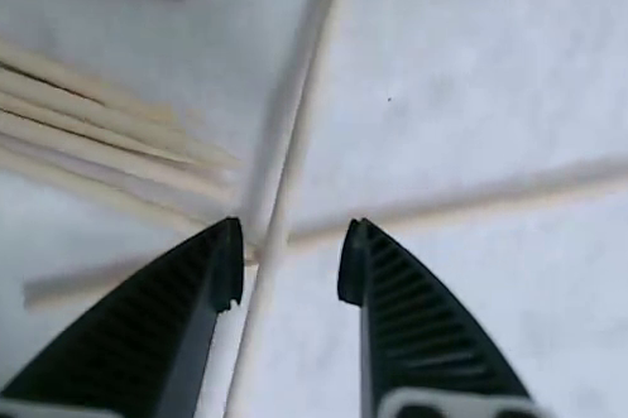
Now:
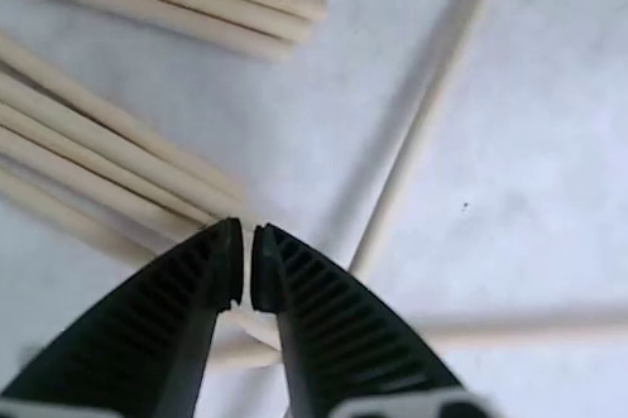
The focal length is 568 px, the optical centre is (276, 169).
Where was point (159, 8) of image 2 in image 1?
out of view
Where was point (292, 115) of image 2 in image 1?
[208, 42]
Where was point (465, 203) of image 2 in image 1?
[389, 98]
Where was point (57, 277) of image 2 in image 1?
[32, 220]
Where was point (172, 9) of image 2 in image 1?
out of view
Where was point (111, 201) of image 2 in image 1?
[63, 147]
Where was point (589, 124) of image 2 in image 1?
out of view
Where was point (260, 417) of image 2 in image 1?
[233, 317]
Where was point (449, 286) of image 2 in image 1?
[385, 177]
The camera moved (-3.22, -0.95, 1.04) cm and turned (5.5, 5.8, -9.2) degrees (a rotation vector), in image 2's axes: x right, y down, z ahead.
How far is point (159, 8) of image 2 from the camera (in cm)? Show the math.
In image 1: out of view, so can't triangulate
Estimated depth ≈ 13.2 cm
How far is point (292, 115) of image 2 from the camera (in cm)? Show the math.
In image 1: (208, 42)
Lens distortion: small
Corrected for the turn = (208, 42) rotated by (-5.5, -5.8, 9.2) degrees = (168, 83)
Shift in x = 168 − 292 = -124 px
Pixels from centre = 168 − 276 = -108 px
Depth = (focal length × move right − pixels from centre × move ahead) ÷ shift = (568 × (-3.22) − (-108) × 1.04) ÷ (-124) = (-1828.96 − (-112.32)) ÷ (-124) = -1716.64 ÷ (-124) = 13.8 cm
